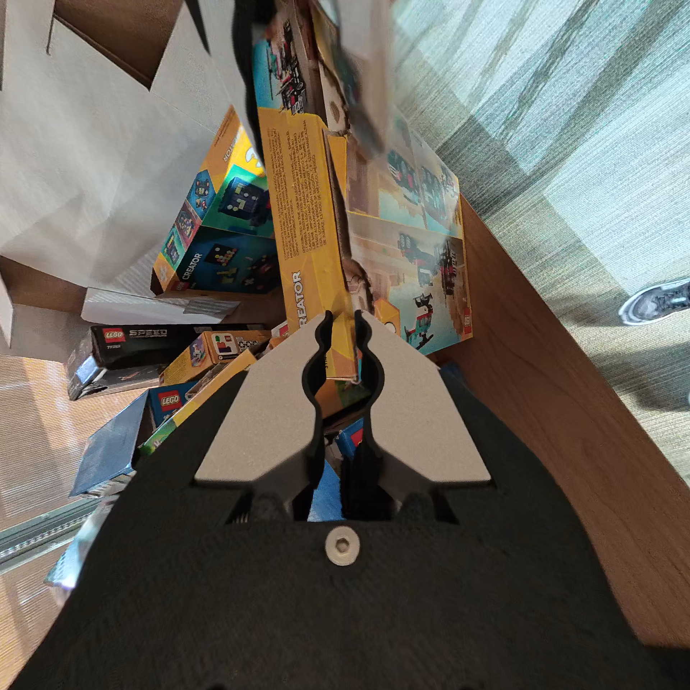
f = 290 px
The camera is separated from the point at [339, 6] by 0.130 m.
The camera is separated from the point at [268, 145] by 0.165 m.
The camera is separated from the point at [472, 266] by 0.350 m.
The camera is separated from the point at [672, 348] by 1.074 m.
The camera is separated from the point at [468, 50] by 1.352 m.
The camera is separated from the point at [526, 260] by 1.301 m.
